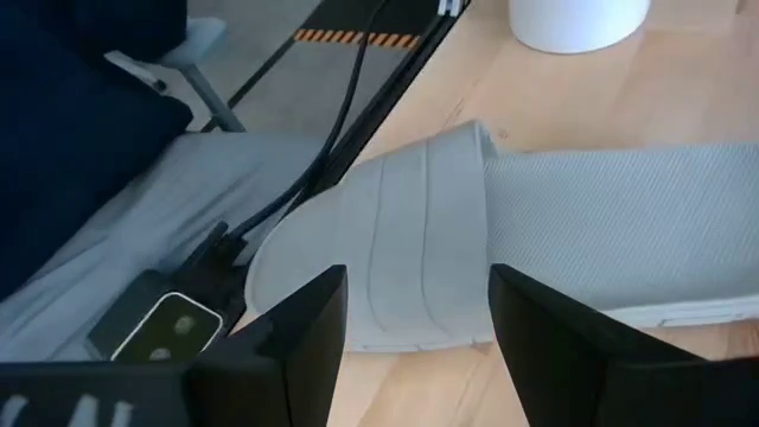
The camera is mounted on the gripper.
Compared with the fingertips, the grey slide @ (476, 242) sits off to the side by 2.2 cm right.
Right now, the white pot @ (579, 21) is 23.5 cm from the gripper tips.
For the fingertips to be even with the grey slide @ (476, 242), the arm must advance 3.2 cm.
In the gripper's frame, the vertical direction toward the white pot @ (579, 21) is up.
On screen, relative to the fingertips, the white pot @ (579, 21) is higher.
